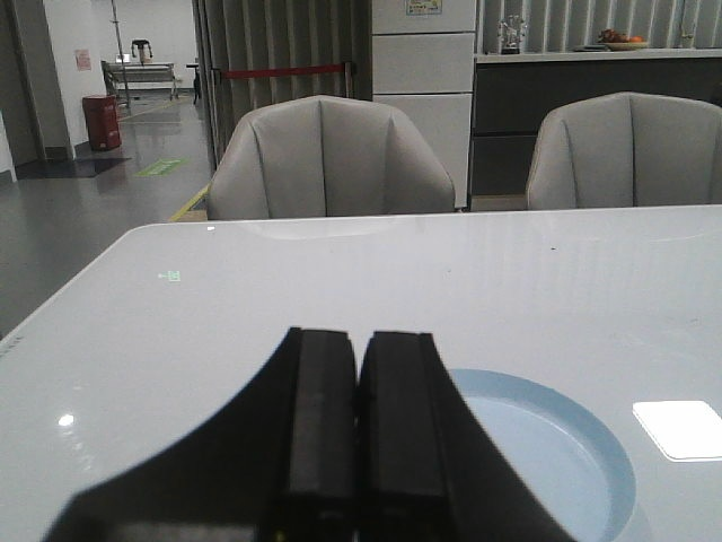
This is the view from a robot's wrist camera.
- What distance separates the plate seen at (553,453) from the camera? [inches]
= 14.9
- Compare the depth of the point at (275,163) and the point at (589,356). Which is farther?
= point at (275,163)
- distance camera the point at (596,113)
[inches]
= 42.5
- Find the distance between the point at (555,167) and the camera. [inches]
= 40.5
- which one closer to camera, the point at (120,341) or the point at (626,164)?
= point at (120,341)
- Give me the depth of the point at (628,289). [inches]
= 24.5
